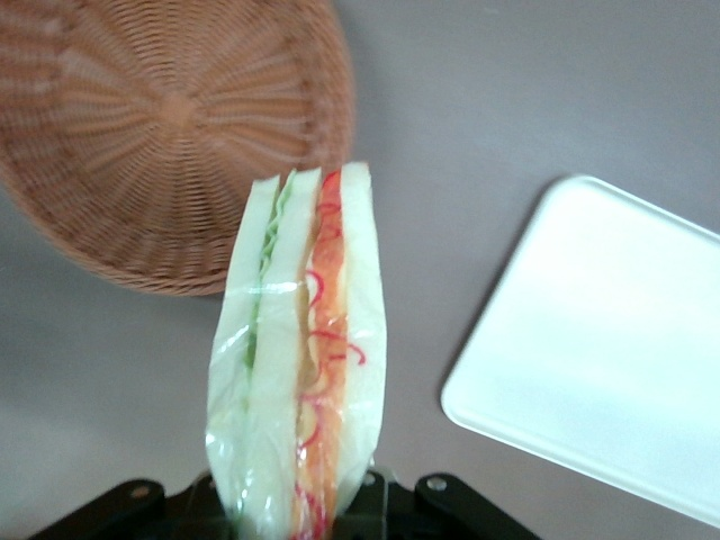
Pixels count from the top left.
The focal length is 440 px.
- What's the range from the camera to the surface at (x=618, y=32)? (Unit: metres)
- 0.36 metres
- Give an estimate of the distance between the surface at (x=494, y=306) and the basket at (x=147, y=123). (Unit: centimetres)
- 35 centimetres
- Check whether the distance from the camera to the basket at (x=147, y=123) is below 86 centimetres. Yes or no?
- Yes
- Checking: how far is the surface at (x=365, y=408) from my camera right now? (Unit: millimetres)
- 125 millimetres
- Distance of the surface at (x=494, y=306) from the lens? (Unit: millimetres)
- 412 millimetres
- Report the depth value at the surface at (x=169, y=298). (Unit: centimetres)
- 42 centimetres
